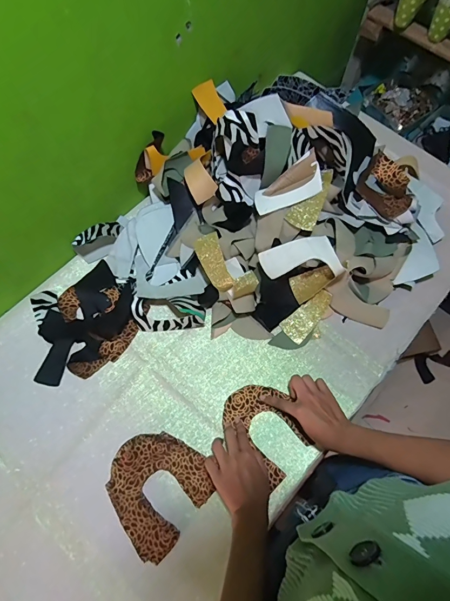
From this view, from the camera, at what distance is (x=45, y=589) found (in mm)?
529

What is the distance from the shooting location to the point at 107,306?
0.686 meters

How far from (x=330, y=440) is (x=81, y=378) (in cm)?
43.8

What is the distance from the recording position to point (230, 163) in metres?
0.639

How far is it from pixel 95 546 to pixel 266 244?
0.567 meters

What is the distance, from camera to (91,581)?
535mm

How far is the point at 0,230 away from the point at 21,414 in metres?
0.314

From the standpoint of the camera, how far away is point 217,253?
0.627 m

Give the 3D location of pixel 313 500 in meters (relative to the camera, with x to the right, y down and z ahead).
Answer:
(0.108, 0.245, 0.431)

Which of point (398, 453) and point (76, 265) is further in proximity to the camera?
point (76, 265)

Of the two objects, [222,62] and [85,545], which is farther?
[222,62]

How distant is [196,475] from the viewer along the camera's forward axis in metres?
0.574

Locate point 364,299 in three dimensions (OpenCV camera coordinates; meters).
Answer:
(0.279, -0.002, 0.697)

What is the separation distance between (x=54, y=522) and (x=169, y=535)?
186 mm

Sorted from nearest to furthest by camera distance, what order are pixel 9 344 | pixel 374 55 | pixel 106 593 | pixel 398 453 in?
pixel 398 453
pixel 106 593
pixel 9 344
pixel 374 55

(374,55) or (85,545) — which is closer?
(85,545)

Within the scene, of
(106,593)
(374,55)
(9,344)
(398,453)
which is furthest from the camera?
(374,55)

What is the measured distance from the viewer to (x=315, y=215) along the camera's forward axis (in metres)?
0.597

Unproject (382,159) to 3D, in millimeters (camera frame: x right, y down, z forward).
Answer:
(296, -263, 652)

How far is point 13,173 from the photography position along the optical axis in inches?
19.92

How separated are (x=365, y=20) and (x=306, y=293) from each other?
70.3cm

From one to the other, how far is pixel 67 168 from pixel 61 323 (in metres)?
0.279

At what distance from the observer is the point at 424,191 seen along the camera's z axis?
0.742 meters
